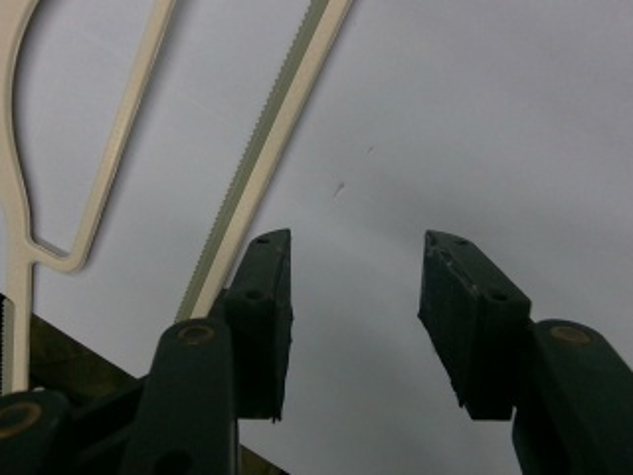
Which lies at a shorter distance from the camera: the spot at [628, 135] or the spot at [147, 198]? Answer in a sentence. When the spot at [628, 135] and the spot at [147, 198] are compared by distance to the camera, the closer is the spot at [628, 135].
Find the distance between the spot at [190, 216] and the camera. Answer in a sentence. The camera sees the spot at [190, 216] at a depth of 173 mm.
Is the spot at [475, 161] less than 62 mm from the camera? No.
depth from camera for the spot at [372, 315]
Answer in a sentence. The estimated depth of the spot at [372, 315] from the camera is 170 mm.
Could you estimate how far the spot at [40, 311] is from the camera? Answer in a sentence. The spot at [40, 311] has a depth from the camera of 191 mm.
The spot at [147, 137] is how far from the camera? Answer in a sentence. The spot at [147, 137] lies at roughly 170 mm from the camera.
